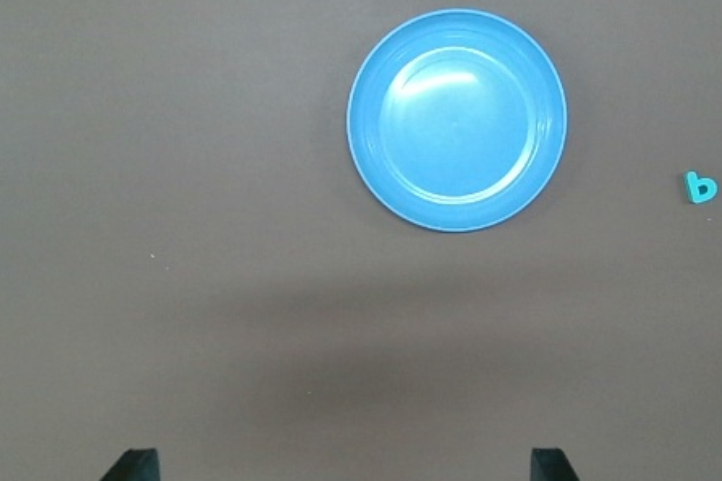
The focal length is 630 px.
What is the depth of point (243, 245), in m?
0.60
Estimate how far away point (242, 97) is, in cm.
57.9
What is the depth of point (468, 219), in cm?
58.1
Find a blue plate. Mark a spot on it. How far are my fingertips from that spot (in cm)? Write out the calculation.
Where the fingertips would meet: pixel (347, 463), depth ≈ 16.4 cm
Blue plate: pixel (455, 117), depth ≈ 57.6 cm
Forward = object depth - fingertip depth = 57.6 - 16.4 = 41.2 cm
Right of the fingertips ≈ 7.3 cm
Down from the fingertips ≈ -16.2 cm
Distance = √(forward² + right² + down²) = √(41.2² + 7.3² + (-16.2)²) = 44.9 cm
